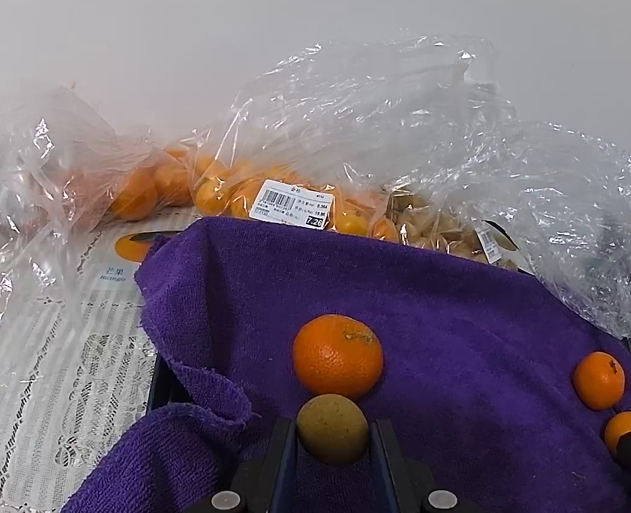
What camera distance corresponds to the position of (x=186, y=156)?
0.30 metres

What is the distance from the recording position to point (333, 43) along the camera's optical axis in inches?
11.07

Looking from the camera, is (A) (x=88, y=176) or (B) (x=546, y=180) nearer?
(A) (x=88, y=176)

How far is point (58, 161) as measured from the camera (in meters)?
0.19

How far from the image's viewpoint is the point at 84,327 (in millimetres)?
168

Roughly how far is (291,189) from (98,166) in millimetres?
148

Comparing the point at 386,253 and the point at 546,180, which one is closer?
the point at 386,253

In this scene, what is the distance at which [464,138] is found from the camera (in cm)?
32.2

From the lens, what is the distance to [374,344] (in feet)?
0.54

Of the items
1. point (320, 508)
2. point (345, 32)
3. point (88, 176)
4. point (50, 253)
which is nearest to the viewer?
point (320, 508)

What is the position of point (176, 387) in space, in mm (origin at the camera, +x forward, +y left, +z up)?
(120, 51, -45)

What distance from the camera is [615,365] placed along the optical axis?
7.39 inches

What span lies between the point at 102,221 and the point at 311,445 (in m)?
0.23

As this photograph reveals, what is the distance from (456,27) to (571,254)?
26.3cm

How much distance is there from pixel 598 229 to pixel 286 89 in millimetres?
311

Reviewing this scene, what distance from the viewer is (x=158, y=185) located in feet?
0.93

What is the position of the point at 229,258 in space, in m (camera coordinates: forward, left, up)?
(0.209, 0.049, 0.000)

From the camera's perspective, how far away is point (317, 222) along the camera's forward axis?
279 mm

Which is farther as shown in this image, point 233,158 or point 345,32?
point 345,32

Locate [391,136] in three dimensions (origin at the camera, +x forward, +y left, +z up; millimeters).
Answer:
(327, -67, 113)

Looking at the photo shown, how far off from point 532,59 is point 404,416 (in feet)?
1.41

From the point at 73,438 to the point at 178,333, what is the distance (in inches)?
2.62

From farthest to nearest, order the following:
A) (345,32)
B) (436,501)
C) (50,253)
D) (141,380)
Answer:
(345,32), (50,253), (141,380), (436,501)
